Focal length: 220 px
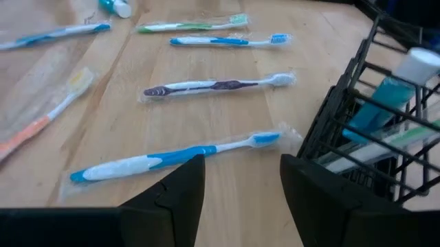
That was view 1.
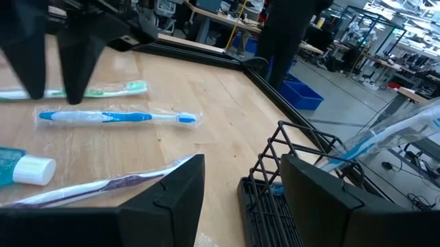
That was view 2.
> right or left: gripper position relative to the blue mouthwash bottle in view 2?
Right
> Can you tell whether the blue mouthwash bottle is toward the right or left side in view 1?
Right
